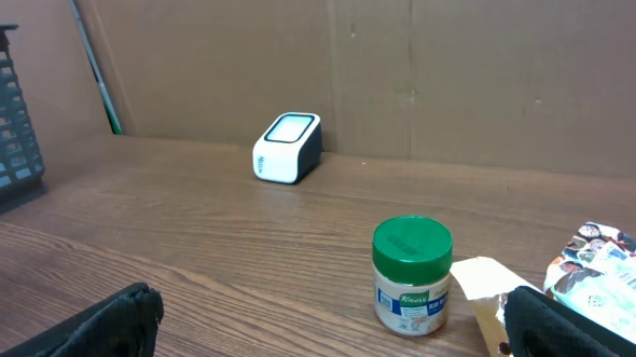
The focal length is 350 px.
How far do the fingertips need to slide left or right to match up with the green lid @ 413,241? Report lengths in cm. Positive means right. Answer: 5.9
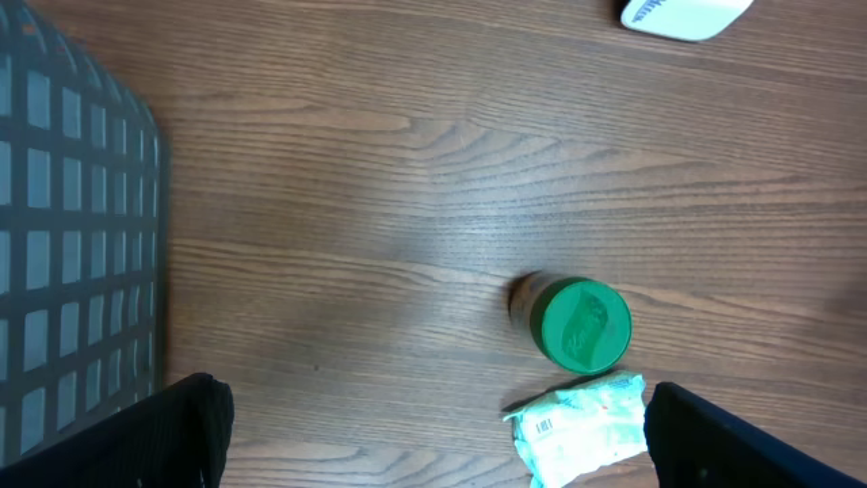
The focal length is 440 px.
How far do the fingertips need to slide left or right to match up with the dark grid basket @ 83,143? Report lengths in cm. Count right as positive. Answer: -18.4
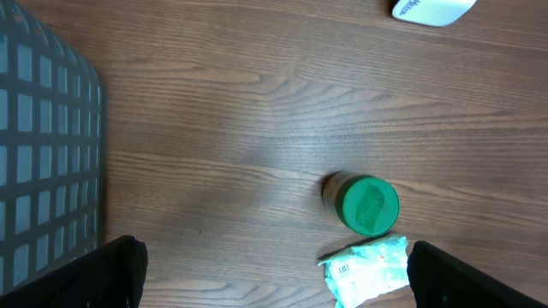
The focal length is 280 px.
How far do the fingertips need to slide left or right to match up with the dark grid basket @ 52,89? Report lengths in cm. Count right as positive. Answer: -18.3
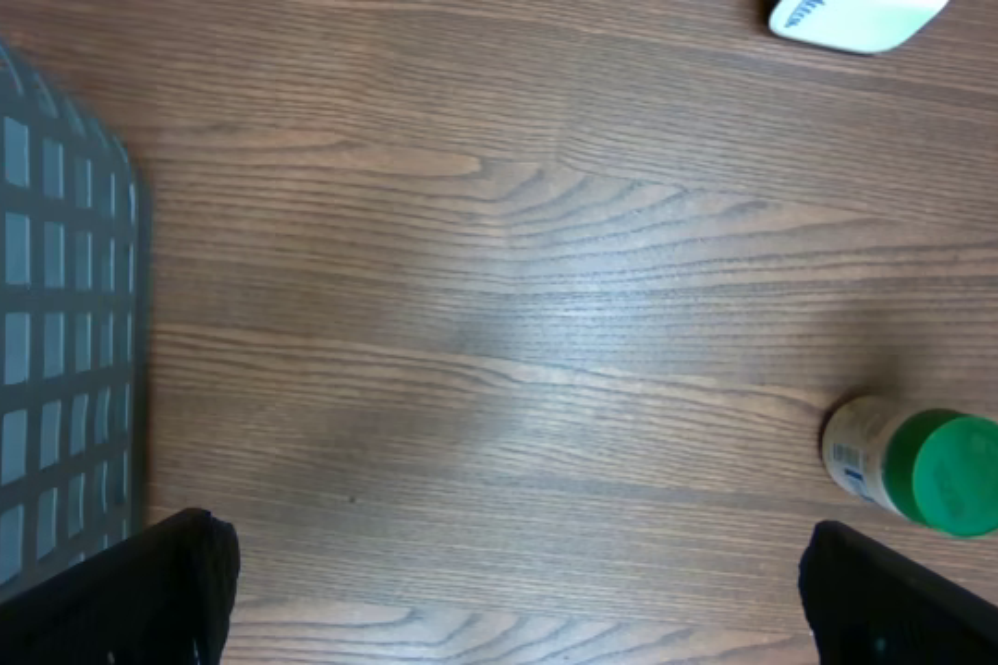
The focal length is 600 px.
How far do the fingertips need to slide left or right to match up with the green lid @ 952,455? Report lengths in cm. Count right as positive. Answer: 21.5
